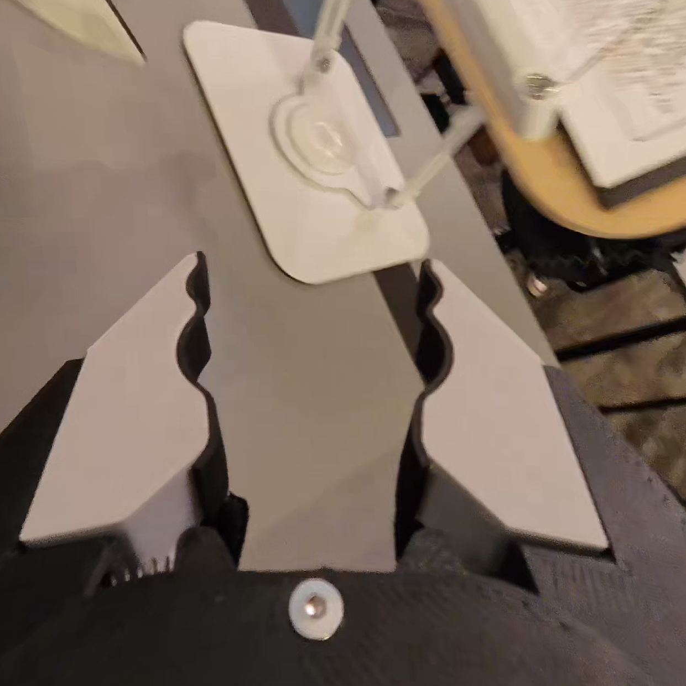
Report the depth difference of point [460, 274] with respect to point [194, 57]. [cm] Round it.
11 cm

Is the camera closer to point [484, 141] than to point [355, 327]? Return a boolean.
false

If I drew a straight line from point [387, 165] to point [355, 327], how long would it be, in cm? Round it.
17 cm

How far is point [353, 250] from where the picture was taken, in cm? Round it.
34 cm

How far back from the lens is point [387, 165], in cm? Round it.
39 cm

What distance separates point [346, 102] from the camera, in cm? Round it.
39 cm

Distance between point [346, 102] and point [460, 274] please
[cm] Round it.
19 cm

dist point [353, 250] to point [194, 57], in cm? Round it.
18 cm

